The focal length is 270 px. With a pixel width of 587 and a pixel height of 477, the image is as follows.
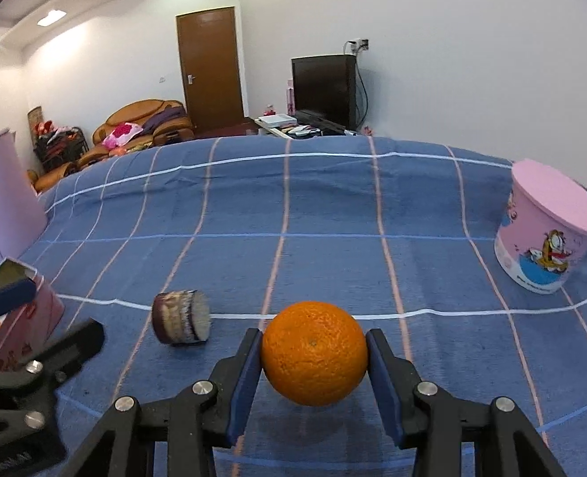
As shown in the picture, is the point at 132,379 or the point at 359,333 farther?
the point at 132,379

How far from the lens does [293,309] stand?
0.368ft

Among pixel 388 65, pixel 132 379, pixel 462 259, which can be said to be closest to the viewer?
pixel 132 379

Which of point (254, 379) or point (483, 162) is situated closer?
point (254, 379)

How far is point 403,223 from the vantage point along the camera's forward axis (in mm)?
243

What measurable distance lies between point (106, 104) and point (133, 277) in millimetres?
4299

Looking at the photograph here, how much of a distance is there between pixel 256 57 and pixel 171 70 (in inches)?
52.54

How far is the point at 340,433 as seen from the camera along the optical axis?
0.106 meters

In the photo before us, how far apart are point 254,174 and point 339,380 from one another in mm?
229

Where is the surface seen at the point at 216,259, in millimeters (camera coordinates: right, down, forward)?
(-66, 17, 226)

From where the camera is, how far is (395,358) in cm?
8.5

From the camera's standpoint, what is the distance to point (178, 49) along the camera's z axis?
303.4cm

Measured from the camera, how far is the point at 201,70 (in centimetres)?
337.9

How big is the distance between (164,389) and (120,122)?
391.5cm

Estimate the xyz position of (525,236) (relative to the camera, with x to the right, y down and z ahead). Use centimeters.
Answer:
(17.9, -0.7, 15.5)

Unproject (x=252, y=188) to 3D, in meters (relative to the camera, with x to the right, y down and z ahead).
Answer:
(-0.043, -0.051, 0.276)

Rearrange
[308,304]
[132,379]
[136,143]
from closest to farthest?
1. [308,304]
2. [132,379]
3. [136,143]

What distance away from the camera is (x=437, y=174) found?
241mm

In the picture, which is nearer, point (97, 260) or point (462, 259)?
point (462, 259)

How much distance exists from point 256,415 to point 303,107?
6.553ft

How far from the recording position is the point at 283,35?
2.097m

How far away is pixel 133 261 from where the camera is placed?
0.767 ft

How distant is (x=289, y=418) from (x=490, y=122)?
1.070 meters
